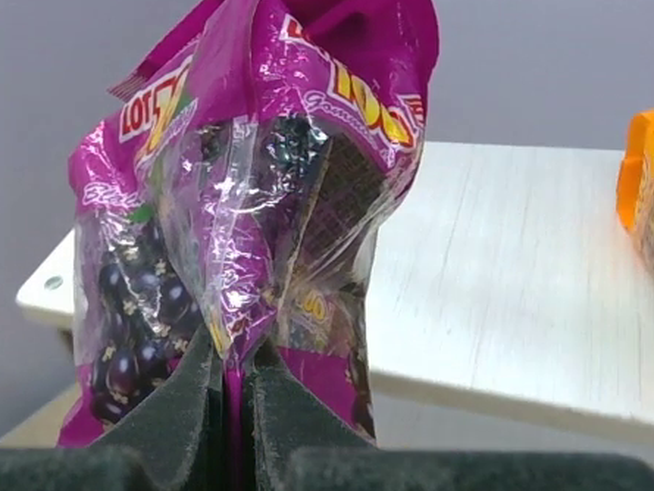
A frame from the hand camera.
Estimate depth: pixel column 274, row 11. 13.0 centimetres.
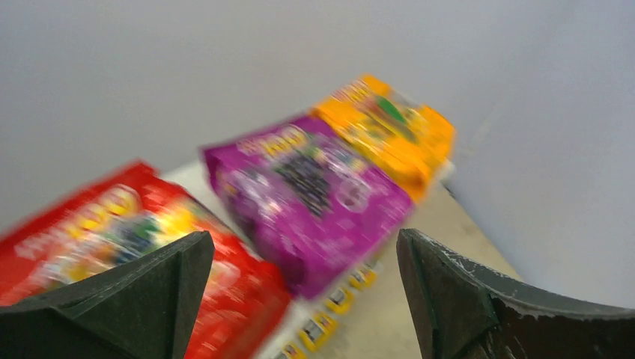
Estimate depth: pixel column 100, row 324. 7.3 centimetres.
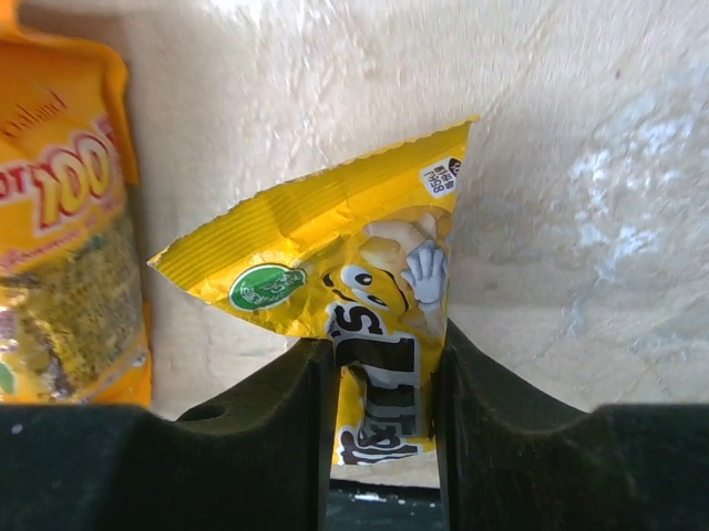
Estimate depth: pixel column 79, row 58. 13.3 centimetres.
